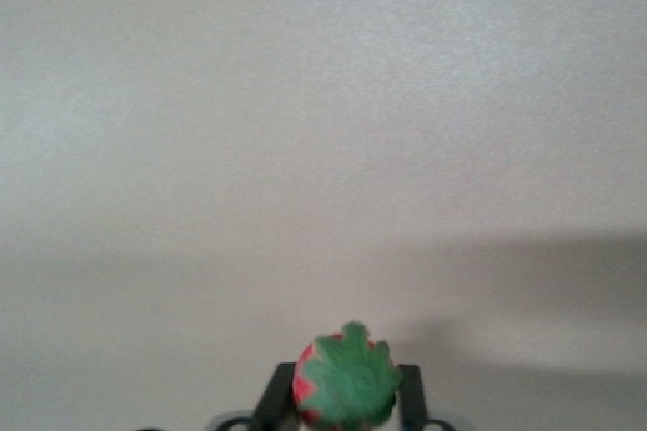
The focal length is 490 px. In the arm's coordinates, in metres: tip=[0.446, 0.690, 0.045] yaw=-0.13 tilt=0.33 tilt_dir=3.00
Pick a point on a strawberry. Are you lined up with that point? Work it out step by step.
Strawberry: at (347, 385)
Going straight down, the gripper lands at: (349, 392)
Gap right in the picture ≈ 0.010 m
Gap up in the picture ≈ 0.015 m
Picture right, in the arm's axes = (cos(yaw), sin(yaw)) = (cos(-0.13), sin(-0.13)) = (0.992, -0.130)
Picture up, in the arm's axes = (-sin(yaw), cos(yaw)) = (0.130, 0.992)
Move = gap right * picture right + gap up * picture up = 0.010 * (0.992, -0.130) + 0.015 * (0.130, 0.992) = (0.012, 0.014) m
Target = tip + move = (0.446, 0.690) + (0.012, 0.014) = (0.458, 0.704) m
Length of the move = sqrt(0.012^2 + 0.014^2) = 0.018 m
Lined up (within 0.02 m)? 0.018 < 0.02, so yes
